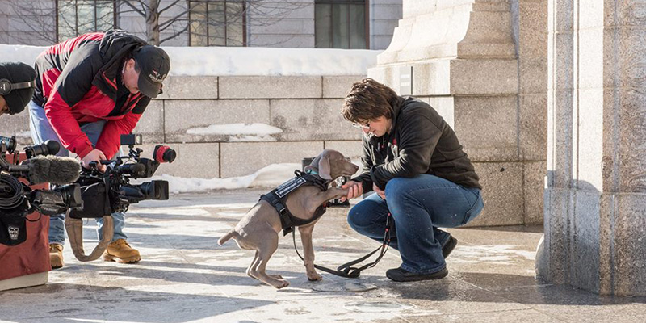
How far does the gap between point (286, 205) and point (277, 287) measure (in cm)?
49

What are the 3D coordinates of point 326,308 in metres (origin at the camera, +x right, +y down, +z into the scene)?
(0.02, 0.78, 5.00)

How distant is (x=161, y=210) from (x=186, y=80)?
2832 millimetres

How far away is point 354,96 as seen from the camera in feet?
17.9

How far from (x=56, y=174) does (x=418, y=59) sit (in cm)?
466

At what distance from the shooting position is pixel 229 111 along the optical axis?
12.4m

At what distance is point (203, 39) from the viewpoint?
2230 centimetres

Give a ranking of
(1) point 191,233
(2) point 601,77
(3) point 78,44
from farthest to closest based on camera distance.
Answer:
(1) point 191,233 > (3) point 78,44 > (2) point 601,77

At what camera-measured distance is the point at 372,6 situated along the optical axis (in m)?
23.1

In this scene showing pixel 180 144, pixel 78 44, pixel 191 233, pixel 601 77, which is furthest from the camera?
pixel 180 144

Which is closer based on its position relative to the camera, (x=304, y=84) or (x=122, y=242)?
(x=122, y=242)

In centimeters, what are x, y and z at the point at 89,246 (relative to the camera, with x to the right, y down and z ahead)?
(-180, 66, 723)

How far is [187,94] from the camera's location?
40.2ft

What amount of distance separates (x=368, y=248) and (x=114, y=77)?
7.53 ft

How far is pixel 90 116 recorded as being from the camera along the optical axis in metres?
6.36

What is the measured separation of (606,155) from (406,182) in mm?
1147

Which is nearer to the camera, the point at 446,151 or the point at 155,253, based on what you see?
the point at 446,151

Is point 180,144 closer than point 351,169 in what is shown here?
No

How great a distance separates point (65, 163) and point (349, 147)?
8.54 metres

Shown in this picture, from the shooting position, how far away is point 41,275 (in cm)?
570

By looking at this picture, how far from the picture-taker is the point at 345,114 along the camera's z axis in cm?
550

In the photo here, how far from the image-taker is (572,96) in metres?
5.37

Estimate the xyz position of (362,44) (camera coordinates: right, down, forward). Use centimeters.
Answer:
(102, -299, 2400)
